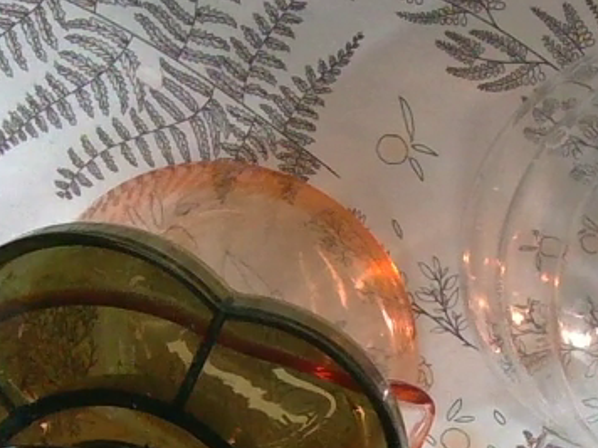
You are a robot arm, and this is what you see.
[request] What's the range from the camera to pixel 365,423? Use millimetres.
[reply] 91 mm
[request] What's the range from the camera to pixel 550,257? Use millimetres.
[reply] 176 mm
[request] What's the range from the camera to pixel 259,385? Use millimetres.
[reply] 94 mm
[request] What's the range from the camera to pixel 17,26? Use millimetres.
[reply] 189 mm
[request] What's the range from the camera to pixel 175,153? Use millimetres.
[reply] 188 mm
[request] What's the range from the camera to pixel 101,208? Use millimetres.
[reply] 191 mm
